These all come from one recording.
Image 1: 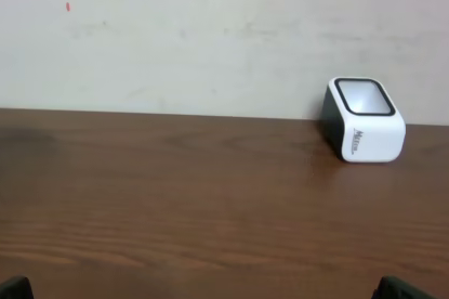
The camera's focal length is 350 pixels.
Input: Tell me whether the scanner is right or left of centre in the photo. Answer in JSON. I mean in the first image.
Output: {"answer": "right"}
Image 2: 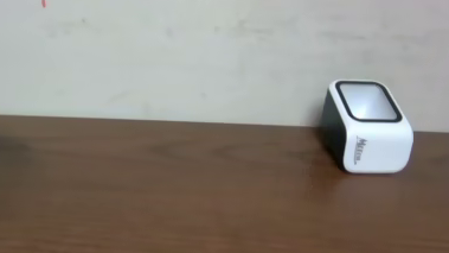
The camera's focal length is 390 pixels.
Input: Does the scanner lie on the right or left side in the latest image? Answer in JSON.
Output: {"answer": "right"}
